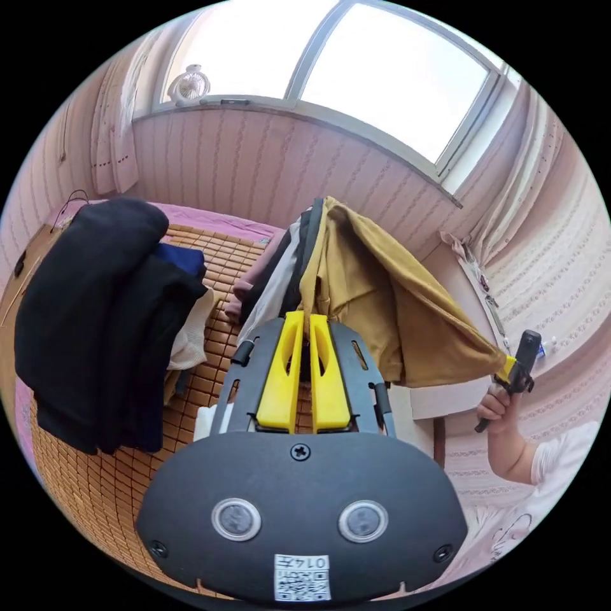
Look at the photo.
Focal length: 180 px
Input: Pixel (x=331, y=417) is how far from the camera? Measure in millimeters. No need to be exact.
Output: 62 millimeters
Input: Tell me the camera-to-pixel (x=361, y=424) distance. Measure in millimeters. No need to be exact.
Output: 58 millimeters
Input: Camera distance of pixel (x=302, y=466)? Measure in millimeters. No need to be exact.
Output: 42 millimeters
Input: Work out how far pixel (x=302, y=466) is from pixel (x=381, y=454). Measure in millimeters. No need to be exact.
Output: 25 millimeters
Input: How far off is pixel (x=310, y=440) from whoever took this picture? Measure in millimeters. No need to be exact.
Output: 50 millimeters
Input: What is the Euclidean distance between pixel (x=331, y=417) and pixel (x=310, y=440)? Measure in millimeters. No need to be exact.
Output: 15 millimeters
